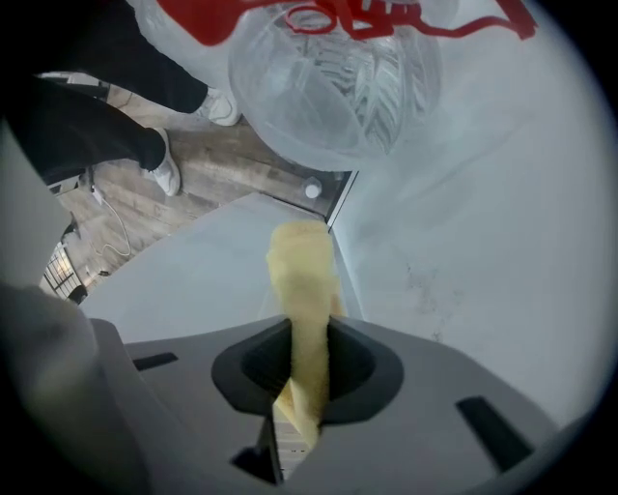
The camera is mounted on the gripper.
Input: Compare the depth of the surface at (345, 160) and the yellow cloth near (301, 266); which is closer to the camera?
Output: The yellow cloth near (301, 266).
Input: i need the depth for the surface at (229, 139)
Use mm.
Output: 397 mm.
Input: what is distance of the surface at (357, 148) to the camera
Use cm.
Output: 11.1 cm.
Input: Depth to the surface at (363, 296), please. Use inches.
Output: 7.5 in.
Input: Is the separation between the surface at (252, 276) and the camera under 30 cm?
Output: Yes.
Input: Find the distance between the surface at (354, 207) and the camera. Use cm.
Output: 32.9 cm.
